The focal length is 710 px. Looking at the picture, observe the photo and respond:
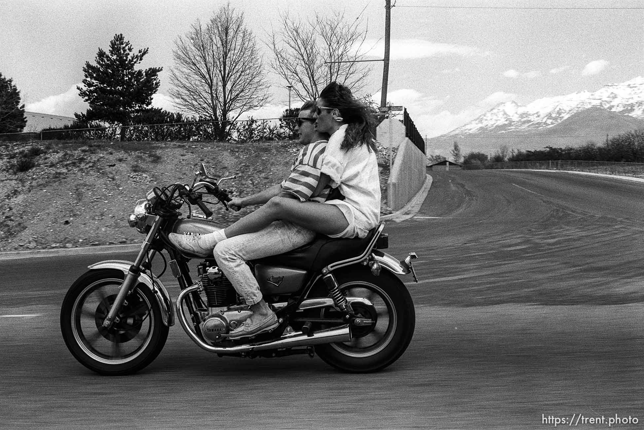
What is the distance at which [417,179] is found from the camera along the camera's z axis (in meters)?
30.2

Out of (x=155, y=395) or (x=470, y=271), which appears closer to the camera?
(x=155, y=395)

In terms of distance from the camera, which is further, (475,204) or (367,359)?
(475,204)

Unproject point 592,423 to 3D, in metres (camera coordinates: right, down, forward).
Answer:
(1.46, 1.12, 3.81)

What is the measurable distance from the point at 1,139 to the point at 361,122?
97.1ft

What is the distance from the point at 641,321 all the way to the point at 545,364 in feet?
6.53

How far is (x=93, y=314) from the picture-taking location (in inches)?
197

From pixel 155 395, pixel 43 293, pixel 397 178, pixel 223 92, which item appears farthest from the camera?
pixel 223 92

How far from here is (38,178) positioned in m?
24.2

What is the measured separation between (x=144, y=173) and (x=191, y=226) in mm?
20964

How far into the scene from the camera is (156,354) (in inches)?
194

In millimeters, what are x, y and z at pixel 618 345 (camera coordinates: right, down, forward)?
(2344, 1027, 5570)

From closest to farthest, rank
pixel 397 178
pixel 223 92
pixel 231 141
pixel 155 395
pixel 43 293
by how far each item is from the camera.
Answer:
pixel 155 395 < pixel 43 293 < pixel 397 178 < pixel 231 141 < pixel 223 92

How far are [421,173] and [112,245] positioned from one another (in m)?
20.7

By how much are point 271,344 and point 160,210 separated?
1.18m

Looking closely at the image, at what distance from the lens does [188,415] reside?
401cm

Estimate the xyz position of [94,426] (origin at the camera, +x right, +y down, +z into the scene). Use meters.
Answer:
(-1.24, 1.15, 3.85)

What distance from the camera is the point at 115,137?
31.2 metres

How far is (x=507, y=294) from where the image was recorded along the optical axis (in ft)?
26.9

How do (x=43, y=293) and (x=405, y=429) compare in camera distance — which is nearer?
(x=405, y=429)

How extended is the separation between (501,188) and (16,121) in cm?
4006

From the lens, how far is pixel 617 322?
6473 millimetres

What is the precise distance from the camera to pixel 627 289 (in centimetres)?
834
